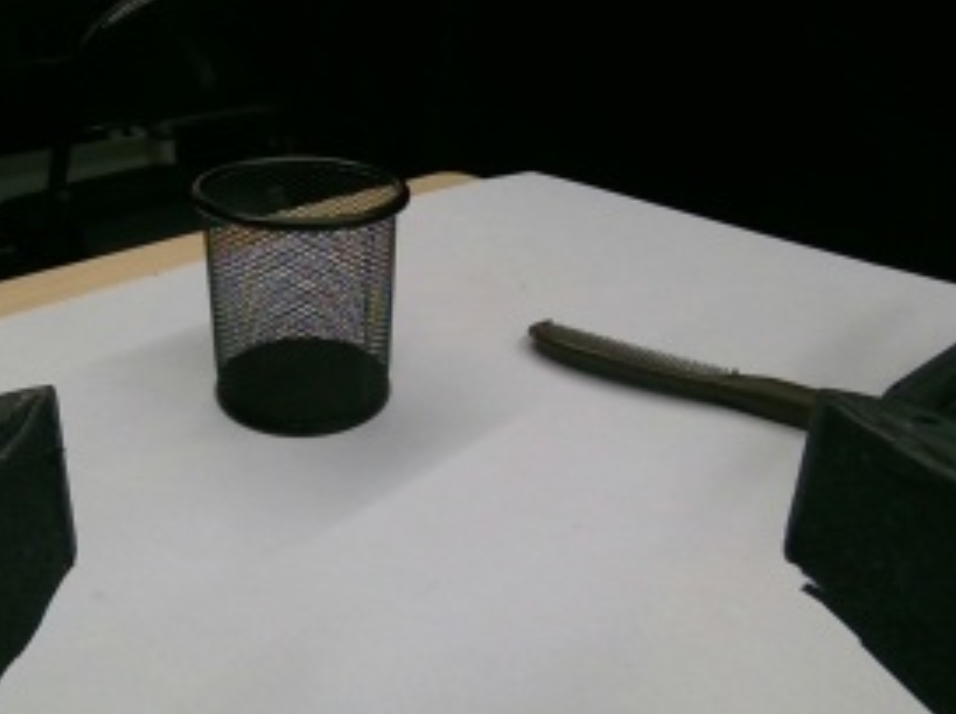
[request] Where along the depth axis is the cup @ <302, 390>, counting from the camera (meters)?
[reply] Looks like 0.324 meters.
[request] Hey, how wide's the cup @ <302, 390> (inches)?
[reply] I'd put it at 2.9 inches.
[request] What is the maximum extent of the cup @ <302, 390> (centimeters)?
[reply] Probably 12.7 centimeters.
